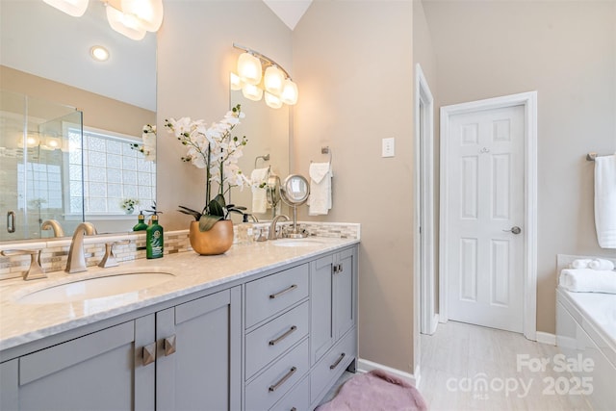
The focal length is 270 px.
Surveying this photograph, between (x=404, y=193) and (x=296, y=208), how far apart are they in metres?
0.80

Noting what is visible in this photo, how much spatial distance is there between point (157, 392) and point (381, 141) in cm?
160

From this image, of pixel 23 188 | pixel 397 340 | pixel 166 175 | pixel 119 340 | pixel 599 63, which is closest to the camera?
pixel 119 340

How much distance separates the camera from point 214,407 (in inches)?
33.1

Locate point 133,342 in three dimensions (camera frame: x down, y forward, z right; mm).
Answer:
(324, 650, -414)

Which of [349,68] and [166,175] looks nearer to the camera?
[166,175]

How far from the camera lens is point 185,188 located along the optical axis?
1.38m

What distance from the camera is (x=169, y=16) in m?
1.33

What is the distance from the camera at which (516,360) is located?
1.93m

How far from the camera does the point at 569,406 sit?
1480 mm

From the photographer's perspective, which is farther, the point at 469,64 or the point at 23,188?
the point at 469,64

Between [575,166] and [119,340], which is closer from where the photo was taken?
[119,340]

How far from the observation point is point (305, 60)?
2.09 metres

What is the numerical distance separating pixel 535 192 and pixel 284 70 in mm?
2194

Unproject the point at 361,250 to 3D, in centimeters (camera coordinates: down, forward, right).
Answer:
(30, 181, 35)

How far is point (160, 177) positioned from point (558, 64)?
292cm

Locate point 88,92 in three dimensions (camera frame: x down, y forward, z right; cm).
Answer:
(-43, 105, -84)

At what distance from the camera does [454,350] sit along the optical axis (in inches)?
80.9

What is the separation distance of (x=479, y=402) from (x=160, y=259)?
183cm

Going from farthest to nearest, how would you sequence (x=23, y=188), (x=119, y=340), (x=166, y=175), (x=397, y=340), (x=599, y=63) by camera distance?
(x=599, y=63) > (x=397, y=340) > (x=166, y=175) > (x=23, y=188) > (x=119, y=340)

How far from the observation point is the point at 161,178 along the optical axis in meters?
1.29

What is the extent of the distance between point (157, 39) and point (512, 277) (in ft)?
9.88

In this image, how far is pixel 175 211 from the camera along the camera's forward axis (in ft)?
4.40
